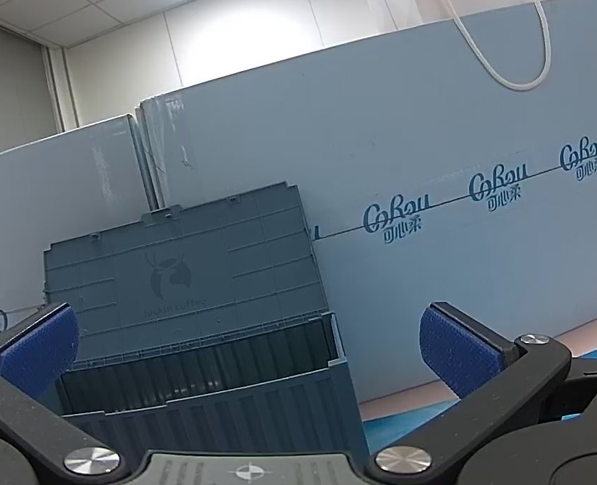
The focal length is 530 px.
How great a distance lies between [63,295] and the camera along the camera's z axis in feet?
1.20

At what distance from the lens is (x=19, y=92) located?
10.944 ft

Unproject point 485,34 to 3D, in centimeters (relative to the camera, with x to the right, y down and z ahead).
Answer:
(15.2, -16.0, 38.1)

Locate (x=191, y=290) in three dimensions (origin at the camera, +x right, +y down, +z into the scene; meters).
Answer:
(-0.072, 0.034, 0.357)

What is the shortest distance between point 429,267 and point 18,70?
3849mm

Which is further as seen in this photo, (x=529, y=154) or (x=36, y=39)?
(x=36, y=39)

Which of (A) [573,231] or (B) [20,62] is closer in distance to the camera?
(A) [573,231]

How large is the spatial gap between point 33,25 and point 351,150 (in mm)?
3900

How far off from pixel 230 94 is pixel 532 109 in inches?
9.43

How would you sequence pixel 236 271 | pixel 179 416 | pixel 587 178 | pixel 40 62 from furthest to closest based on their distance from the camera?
pixel 40 62 > pixel 587 178 > pixel 236 271 > pixel 179 416

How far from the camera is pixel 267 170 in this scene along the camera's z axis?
385 millimetres

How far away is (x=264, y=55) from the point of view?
152.63 inches

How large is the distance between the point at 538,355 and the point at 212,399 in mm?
178

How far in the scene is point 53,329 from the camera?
0.392ft

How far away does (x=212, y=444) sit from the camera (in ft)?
0.79

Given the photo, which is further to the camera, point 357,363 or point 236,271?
point 357,363

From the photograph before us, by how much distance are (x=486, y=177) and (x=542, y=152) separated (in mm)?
55

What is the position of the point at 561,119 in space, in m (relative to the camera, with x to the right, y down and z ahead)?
(0.217, -0.093, 0.386)

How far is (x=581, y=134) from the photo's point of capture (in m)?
0.39

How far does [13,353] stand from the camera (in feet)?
0.33

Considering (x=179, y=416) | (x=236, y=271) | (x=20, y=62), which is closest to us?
(x=179, y=416)

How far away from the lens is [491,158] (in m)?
0.39

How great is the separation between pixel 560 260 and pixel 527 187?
67 millimetres
